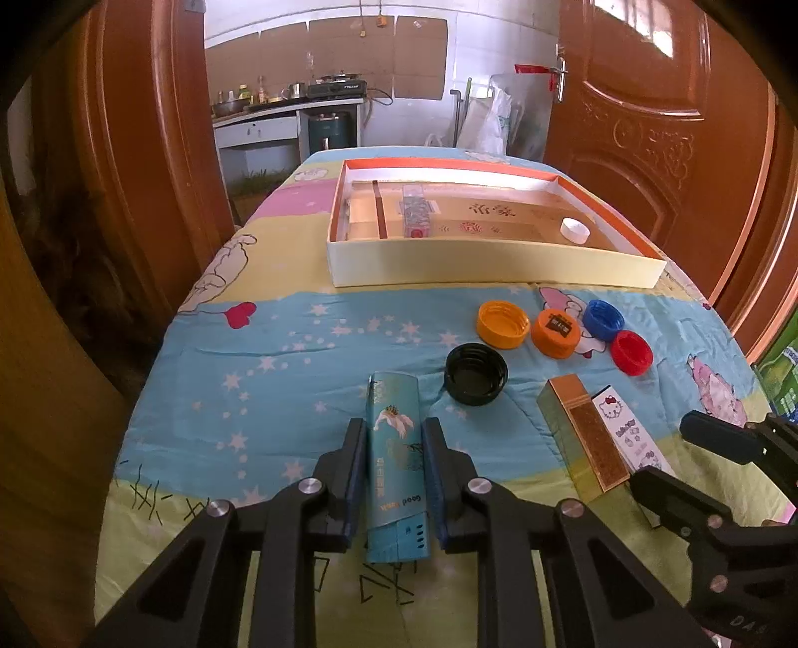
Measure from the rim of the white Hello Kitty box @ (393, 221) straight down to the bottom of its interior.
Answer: About 1.0 inches
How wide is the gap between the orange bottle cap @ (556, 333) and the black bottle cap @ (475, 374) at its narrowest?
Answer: About 1.3 inches
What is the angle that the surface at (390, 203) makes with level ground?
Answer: About 1 deg
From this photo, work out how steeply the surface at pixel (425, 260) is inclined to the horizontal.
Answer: About 89 deg
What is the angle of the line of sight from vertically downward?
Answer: About 46 deg
